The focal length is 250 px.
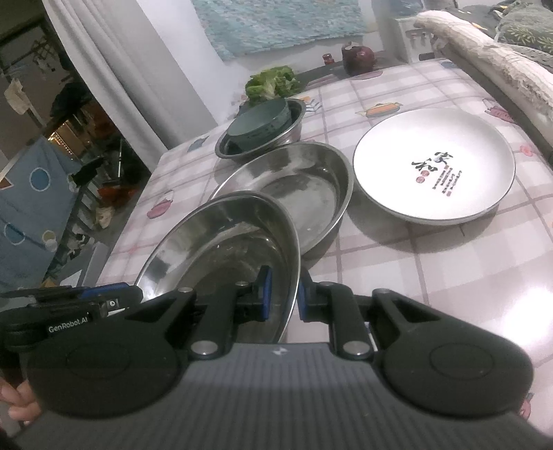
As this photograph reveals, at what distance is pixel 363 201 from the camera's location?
278 mm

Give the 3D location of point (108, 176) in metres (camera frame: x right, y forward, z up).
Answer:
(-1.558, 1.956, 0.312)

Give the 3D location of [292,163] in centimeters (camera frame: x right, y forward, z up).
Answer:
(1.8, 35.5, 6.5)

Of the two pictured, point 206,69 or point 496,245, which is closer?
point 496,245

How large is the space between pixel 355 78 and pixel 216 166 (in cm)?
37.1

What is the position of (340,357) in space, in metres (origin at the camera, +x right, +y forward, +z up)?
(0.015, 0.054, -0.035)

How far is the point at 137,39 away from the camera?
4.291 feet

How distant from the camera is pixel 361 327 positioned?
0.213 feet

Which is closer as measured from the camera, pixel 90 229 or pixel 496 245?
pixel 496 245

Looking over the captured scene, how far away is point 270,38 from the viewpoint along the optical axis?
5.848 ft

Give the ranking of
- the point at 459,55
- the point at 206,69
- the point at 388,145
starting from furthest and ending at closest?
1. the point at 206,69
2. the point at 459,55
3. the point at 388,145

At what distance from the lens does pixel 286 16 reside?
1.639 meters

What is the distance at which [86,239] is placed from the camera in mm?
1846

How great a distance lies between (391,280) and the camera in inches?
8.11

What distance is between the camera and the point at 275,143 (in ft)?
1.196

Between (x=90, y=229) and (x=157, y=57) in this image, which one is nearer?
(x=157, y=57)

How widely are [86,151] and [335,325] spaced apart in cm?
293.7

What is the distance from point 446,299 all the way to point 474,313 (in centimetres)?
2.9

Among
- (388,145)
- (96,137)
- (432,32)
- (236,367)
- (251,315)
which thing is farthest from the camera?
(96,137)

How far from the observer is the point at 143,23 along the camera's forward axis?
4.046 ft

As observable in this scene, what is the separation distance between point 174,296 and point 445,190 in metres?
0.257

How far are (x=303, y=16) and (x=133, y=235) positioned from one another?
2.019m

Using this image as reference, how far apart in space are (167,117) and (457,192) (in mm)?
1818
